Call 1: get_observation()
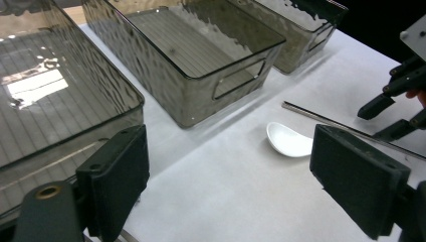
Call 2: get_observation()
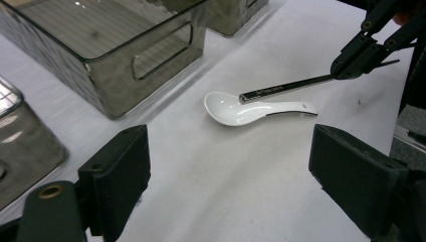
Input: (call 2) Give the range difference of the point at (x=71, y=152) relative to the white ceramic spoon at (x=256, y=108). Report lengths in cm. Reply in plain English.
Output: I'd say -4.0 cm.
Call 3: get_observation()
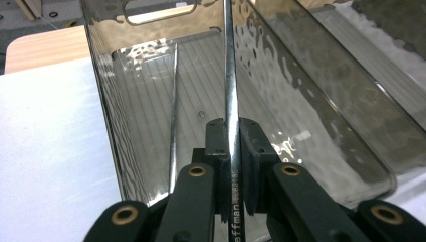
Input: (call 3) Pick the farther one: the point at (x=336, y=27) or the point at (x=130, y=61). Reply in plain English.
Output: It would be the point at (x=336, y=27).
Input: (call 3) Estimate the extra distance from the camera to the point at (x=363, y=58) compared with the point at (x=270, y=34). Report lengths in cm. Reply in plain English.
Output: Estimated 9.5 cm.
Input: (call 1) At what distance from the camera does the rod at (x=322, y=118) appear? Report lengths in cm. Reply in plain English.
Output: 29.9 cm, roughly.
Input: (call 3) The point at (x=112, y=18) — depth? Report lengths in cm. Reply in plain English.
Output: About 25.0 cm.
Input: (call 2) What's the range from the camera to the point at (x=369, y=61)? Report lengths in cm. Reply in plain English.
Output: About 18.6 cm from the camera.
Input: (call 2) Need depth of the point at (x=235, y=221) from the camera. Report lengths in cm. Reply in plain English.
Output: Around 17.7 cm.
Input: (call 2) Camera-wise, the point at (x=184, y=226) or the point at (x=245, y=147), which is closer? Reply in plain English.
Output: That's the point at (x=184, y=226).
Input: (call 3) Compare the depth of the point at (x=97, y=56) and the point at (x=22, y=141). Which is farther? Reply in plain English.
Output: The farther one is the point at (x=22, y=141).
